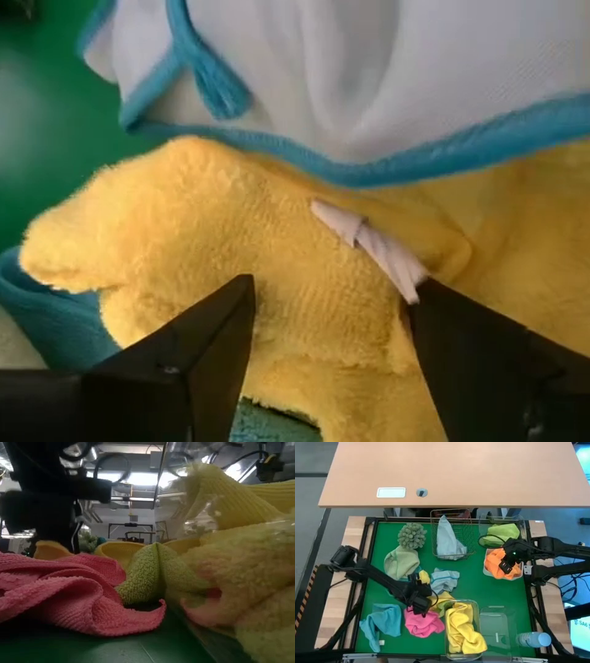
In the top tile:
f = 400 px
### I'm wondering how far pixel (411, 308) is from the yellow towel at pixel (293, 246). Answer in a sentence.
As the crow flies, the yellow towel at pixel (293, 246) to pixel (411, 308) is 3.4 cm.

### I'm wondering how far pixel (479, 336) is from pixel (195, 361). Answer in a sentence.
As the crow flies, pixel (195, 361) to pixel (479, 336) is 5.0 cm.

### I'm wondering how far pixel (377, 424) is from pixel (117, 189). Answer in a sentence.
As the crow flies, pixel (117, 189) to pixel (377, 424) is 9.8 cm.

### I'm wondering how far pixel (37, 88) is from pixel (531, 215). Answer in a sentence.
As the crow flies, pixel (531, 215) to pixel (37, 88) is 21.3 cm.

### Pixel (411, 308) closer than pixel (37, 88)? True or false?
True

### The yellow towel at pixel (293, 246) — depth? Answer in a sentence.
The yellow towel at pixel (293, 246) lies at roughly 10.7 cm from the camera.

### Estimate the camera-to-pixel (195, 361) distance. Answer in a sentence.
Relative to the camera, pixel (195, 361) sits at a depth of 6.1 cm.

